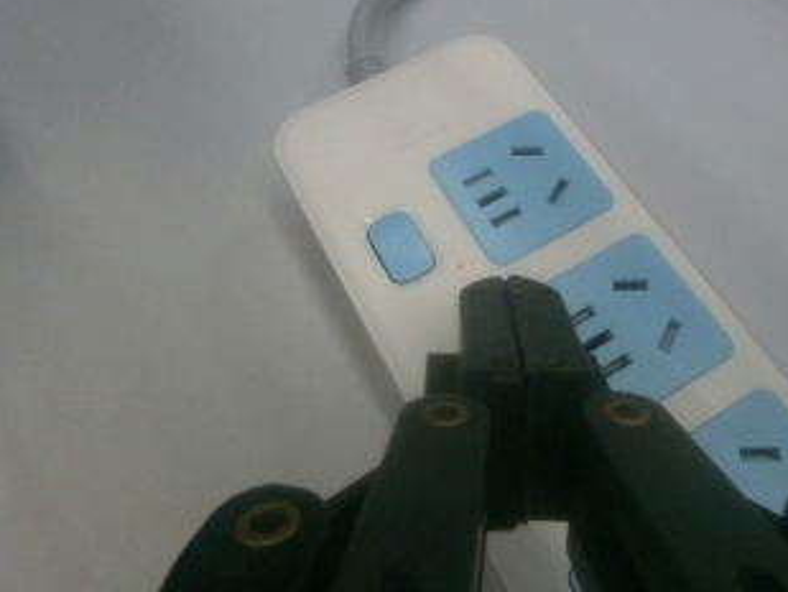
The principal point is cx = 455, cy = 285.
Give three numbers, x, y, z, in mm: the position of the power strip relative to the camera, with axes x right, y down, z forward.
(17, -8, 127)
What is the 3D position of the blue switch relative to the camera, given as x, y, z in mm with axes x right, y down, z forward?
(-12, -8, 128)
